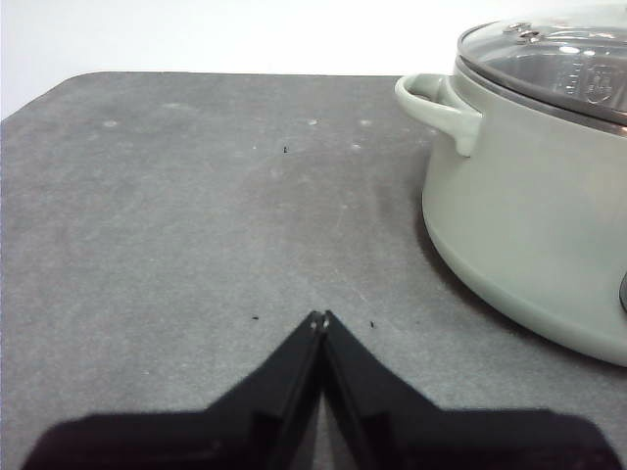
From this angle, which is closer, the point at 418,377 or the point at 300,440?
the point at 300,440

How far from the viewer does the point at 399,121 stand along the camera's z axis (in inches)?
21.29

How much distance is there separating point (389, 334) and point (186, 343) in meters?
0.119

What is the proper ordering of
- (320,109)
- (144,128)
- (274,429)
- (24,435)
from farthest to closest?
(320,109) → (144,128) → (24,435) → (274,429)

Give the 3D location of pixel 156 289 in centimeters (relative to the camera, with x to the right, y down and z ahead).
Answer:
(-10.9, 3.6, 29.5)

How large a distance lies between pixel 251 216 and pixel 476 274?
188mm

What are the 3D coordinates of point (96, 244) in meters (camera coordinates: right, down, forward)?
(-0.168, 0.006, 0.334)

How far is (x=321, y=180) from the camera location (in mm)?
420

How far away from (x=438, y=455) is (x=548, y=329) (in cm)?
21.5

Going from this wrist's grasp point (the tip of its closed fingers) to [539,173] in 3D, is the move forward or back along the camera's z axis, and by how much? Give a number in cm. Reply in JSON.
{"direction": "forward", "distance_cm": 7.6}

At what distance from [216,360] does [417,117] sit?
6.91 inches

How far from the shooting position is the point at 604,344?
22.1cm

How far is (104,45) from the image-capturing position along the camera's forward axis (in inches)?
27.47

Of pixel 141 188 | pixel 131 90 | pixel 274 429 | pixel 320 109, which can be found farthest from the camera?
pixel 131 90

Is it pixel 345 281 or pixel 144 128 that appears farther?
pixel 144 128

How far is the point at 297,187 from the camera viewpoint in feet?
1.342

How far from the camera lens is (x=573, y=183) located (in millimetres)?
198

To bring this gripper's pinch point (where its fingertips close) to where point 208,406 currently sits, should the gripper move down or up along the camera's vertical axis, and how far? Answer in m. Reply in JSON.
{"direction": "down", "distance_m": 0.060}

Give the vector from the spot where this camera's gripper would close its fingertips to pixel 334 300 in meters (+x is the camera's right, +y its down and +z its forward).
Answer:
(0.009, 0.015, 0.156)

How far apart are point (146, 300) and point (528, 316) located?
229 millimetres

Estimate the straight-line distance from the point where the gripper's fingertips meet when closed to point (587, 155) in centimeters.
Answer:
14.1

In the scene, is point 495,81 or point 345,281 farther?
point 345,281

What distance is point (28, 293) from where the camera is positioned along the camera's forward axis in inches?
11.43

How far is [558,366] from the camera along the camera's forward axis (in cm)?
24.7

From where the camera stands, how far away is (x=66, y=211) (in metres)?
0.371

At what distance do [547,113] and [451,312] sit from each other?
0.436ft

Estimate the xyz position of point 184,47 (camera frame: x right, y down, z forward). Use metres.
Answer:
(-0.213, -0.294, 0.698)
